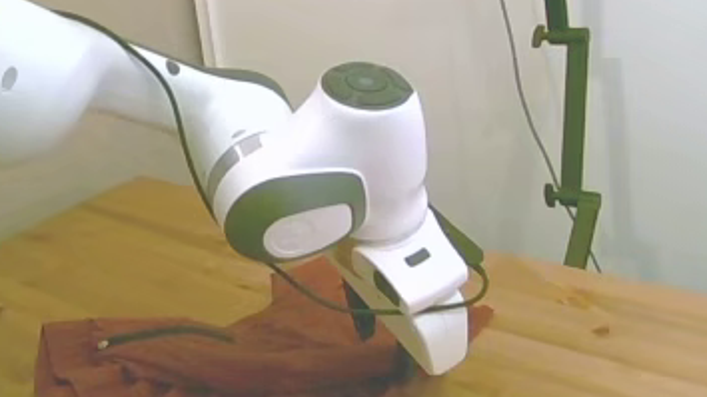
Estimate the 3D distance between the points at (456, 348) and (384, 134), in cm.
20.5
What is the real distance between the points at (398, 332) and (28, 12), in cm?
42.6
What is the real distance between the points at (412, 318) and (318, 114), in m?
0.188
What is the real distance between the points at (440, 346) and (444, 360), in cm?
1.8
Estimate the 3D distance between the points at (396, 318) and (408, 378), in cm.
9.7
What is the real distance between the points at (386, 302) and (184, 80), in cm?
26.3
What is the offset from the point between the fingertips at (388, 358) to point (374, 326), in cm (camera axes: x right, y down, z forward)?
-1.1, -2.5, 2.2
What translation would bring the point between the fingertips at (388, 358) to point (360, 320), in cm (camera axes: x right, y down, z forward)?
-2.7, -3.7, 0.5
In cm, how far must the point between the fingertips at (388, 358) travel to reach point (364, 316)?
4.7
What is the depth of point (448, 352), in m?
0.637
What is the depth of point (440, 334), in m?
0.625
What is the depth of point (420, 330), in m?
0.621
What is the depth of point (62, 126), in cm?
47.3
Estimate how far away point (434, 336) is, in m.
0.623
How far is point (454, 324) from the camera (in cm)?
62.9
